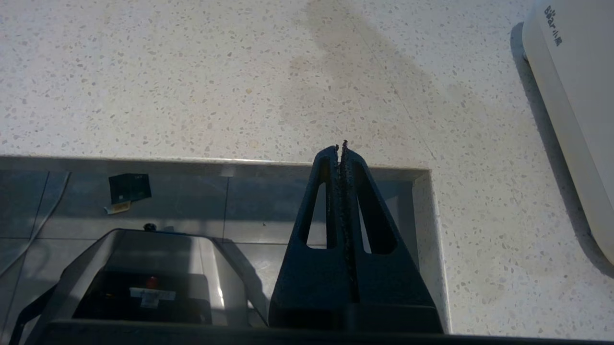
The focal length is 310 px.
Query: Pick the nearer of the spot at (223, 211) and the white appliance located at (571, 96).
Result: Closer: the white appliance located at (571, 96)
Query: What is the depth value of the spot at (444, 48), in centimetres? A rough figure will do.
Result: About 28 centimetres.
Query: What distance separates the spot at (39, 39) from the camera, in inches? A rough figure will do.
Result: I'd say 10 inches.
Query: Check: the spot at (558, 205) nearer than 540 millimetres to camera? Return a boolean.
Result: True
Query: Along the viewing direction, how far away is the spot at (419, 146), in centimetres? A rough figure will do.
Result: Its depth is about 25 centimetres.
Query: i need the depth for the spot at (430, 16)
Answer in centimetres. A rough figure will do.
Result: 30 centimetres from the camera.
